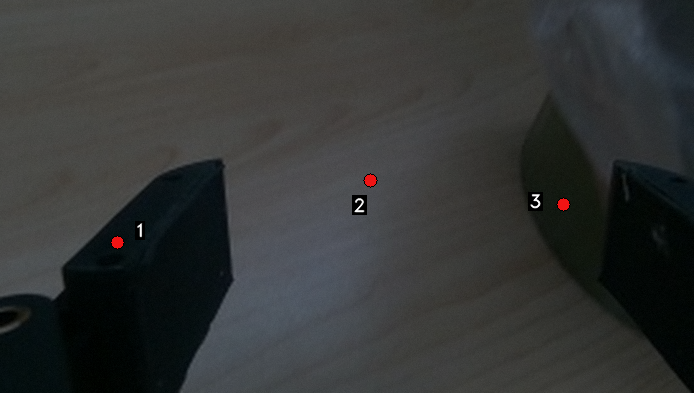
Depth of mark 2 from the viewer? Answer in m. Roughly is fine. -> 0.25
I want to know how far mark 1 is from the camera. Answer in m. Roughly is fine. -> 0.07
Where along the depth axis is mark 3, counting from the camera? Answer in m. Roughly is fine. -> 0.24
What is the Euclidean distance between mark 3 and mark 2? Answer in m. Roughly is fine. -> 0.09
